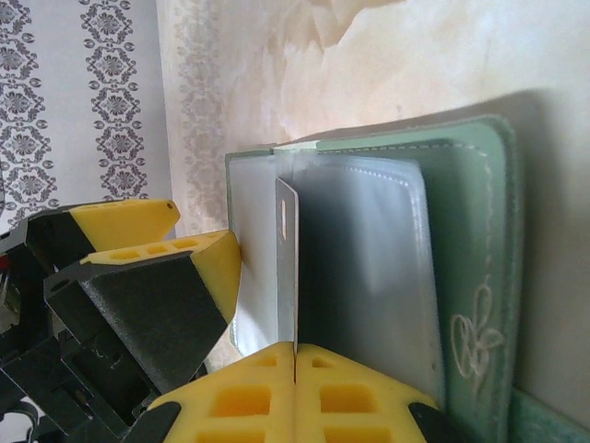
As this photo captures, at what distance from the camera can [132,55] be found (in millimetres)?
569

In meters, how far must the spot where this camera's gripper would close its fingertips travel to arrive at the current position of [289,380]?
0.023

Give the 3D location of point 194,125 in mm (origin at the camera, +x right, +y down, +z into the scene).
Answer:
(-89, -88, 317)

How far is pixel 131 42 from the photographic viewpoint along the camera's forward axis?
1.853 feet

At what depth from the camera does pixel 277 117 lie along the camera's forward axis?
13.7cm

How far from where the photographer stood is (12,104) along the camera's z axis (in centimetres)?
52.2

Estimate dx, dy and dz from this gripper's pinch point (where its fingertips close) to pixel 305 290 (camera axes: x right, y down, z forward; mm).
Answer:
(3, -15, 20)

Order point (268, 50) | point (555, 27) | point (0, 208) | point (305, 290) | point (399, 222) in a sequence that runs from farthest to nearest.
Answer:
point (0, 208) → point (268, 50) → point (305, 290) → point (399, 222) → point (555, 27)

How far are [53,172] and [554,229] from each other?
657 millimetres

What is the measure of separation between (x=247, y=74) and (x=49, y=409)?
0.516 feet

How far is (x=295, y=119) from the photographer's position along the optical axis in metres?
0.122

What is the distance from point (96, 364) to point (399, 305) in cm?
11.0

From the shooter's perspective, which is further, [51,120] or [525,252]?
[51,120]

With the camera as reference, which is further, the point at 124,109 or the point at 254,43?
the point at 124,109

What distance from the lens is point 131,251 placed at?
0.139 meters

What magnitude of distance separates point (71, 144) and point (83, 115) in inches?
1.90

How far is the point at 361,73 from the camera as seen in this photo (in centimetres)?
8.5

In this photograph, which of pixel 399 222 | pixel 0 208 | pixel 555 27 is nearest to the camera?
pixel 555 27

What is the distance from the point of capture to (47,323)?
0.146 metres

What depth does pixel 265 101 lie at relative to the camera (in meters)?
0.146

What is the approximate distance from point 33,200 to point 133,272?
55.5 centimetres

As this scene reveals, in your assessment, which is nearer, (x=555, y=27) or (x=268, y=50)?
(x=555, y=27)

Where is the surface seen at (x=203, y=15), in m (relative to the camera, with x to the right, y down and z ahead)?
(-0.061, -0.140, 0.239)

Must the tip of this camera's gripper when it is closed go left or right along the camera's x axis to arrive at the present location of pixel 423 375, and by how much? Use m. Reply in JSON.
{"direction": "right", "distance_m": 0.024}

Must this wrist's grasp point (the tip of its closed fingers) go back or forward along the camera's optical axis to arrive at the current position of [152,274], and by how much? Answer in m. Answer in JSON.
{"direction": "forward", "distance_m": 0.033}

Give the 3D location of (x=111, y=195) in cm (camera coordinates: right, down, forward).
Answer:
(-30.3, -5.0, 59.3)

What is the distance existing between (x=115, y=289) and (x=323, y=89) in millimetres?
92
